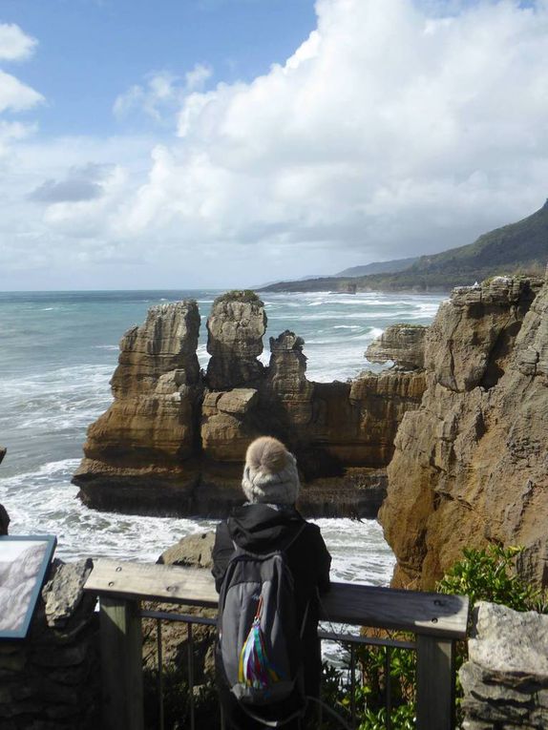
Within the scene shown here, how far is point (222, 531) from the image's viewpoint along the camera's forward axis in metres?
2.70

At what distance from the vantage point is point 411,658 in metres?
3.80

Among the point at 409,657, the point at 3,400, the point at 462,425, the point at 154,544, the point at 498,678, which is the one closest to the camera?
the point at 498,678

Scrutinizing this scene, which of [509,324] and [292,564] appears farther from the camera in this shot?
[509,324]

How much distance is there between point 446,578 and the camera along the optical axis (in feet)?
14.2

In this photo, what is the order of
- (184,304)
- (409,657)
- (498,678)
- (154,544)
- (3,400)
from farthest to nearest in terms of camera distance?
(3,400) → (184,304) → (154,544) → (409,657) → (498,678)

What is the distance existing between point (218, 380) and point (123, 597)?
16.7m

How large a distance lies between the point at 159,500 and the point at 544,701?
53.2 feet

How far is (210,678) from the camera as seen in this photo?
505cm

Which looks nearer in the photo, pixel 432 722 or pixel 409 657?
pixel 432 722

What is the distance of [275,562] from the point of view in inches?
99.0

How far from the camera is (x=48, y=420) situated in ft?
83.4

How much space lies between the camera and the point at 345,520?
17.4 metres

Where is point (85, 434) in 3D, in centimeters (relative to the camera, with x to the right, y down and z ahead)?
(-700, 259, 2350)

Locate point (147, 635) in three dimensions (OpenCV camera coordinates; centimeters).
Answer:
(-112, 239, 561)

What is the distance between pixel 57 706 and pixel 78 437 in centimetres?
2102

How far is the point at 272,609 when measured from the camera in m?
2.47

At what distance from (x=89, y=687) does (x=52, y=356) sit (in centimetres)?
4459

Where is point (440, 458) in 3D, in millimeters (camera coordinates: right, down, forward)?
(2092, 1175, 7949)

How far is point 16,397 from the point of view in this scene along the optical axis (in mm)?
30062

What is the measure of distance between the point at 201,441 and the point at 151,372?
2.51 meters

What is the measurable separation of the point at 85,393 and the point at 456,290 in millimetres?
24579

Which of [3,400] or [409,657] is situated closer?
[409,657]
